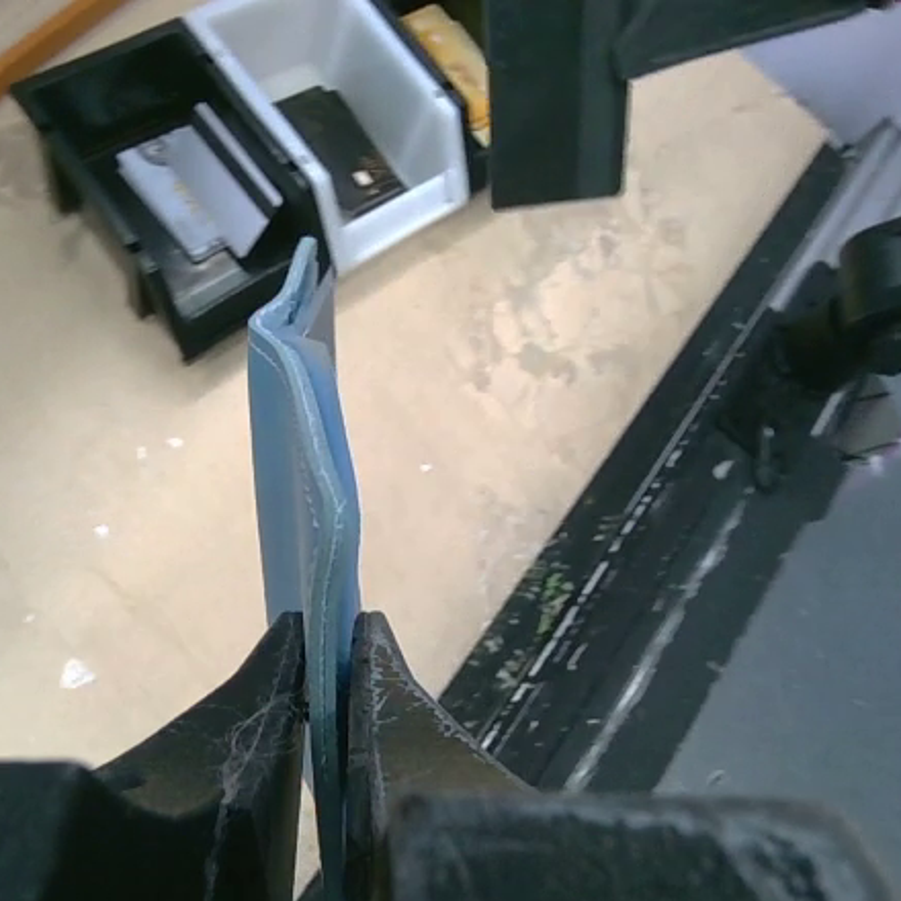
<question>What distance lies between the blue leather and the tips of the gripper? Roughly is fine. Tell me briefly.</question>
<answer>It measures 4 cm.</answer>
